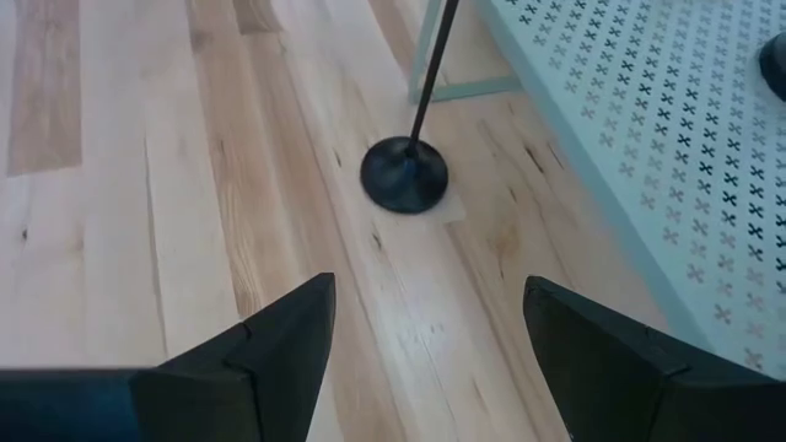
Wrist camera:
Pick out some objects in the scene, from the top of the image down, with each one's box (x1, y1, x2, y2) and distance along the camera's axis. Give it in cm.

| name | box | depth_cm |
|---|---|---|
| black stand | [361, 0, 458, 214] | 29.0 |
| light blue metal table | [435, 0, 786, 378] | 18.7 |

